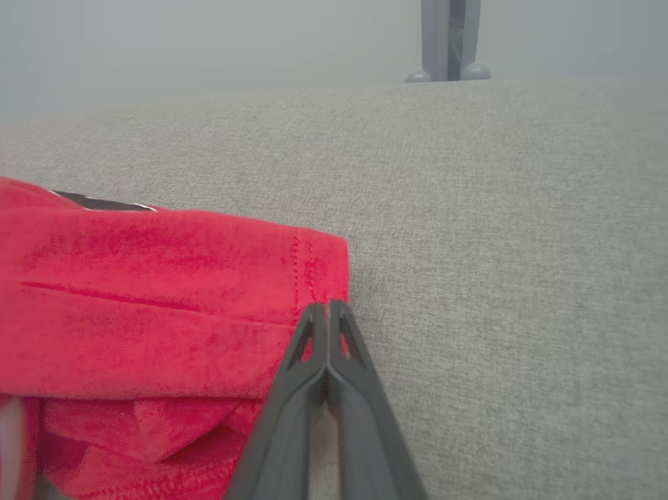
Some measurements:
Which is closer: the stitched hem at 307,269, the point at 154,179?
The stitched hem at 307,269.

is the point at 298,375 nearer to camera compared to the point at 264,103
Yep.

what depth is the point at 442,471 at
About 0.103 m.

